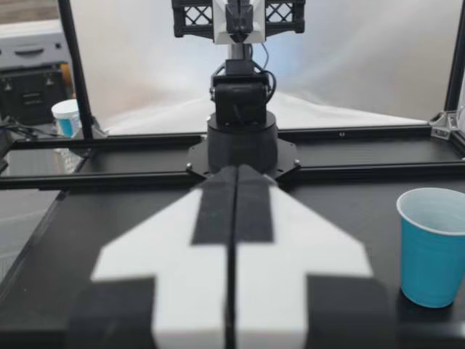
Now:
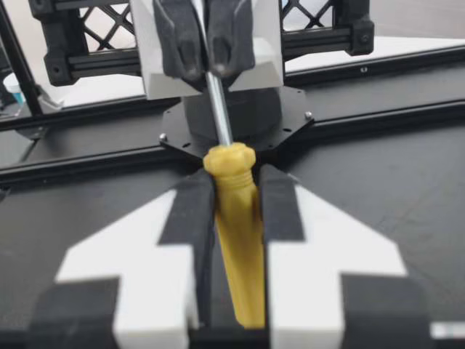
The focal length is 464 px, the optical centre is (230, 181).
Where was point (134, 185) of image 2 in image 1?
[165, 197]
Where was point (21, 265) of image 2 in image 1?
[86, 240]
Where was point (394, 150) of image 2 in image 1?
[354, 193]
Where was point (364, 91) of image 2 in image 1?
[340, 150]
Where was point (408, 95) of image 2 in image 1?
[372, 156]
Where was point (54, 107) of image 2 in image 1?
[102, 134]
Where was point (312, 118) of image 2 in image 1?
[298, 164]
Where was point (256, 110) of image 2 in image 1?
[259, 154]
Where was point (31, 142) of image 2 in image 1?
[82, 159]
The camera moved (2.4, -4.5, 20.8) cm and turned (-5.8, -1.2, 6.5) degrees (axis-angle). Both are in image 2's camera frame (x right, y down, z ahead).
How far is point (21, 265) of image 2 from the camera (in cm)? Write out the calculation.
Same point in image 1: (86, 240)
Lens distortion: small
Without the rotation = (86, 240) rotated by (5.8, 1.2, -6.5) degrees = (103, 208)
Parallax in x = 103 - 21 = 82 px
Pixels from centre = 103 - 230 = -127 px
Depth = (focal length · move right - pixels from centre · move ahead) / parallax = (464 · 2.4 - (-127) · 20.8) / 82 = (1113.6 - (-2641.6)) / 82 = 3755.2 / 82 = 45.8 cm
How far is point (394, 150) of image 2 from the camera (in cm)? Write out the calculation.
Same point in image 1: (354, 193)
Lens distortion: small
Without the rotation = (354, 193) rotated by (5.8, 1.2, -6.5) degrees = (363, 131)
Parallax in x = 363 - 394 = -31 px
Pixels from centre = 363 - 230 = 133 px
Depth = (focal length · move right - pixels from centre · move ahead) / parallax = (464 · 2.4 - 133 · 20.8) / (-31) = (1113.6 - 2766.4) / (-31) = -1652.8 / (-31) = 53.3 cm
